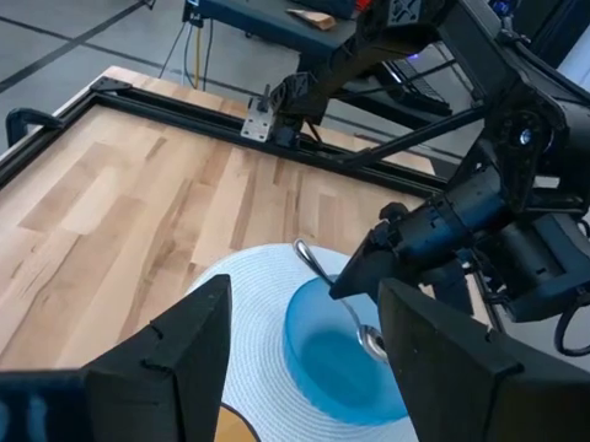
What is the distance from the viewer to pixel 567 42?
133.36 inches

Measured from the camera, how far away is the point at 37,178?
546mm

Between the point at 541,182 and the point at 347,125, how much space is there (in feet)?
8.107

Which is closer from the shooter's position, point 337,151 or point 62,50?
point 337,151

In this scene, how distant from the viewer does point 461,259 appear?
35.7 centimetres

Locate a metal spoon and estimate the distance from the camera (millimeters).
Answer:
[368, 338], 445 millimeters

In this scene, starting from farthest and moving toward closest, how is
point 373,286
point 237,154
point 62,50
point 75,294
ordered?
point 62,50, point 237,154, point 75,294, point 373,286

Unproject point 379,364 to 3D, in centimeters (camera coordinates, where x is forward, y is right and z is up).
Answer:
(48.3, 10.1, -17.3)

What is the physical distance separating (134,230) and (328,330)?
0.291 metres

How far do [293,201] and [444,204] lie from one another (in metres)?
0.356

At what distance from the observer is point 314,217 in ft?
2.194

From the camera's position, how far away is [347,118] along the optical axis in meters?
2.736

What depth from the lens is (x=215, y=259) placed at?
536 mm

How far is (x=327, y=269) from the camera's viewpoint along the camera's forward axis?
1.915ft

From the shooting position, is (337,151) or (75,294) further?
(337,151)

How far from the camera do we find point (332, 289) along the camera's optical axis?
429 millimetres

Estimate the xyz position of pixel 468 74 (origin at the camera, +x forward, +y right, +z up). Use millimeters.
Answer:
(352, 150, 127)

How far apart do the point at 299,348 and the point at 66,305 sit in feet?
0.869
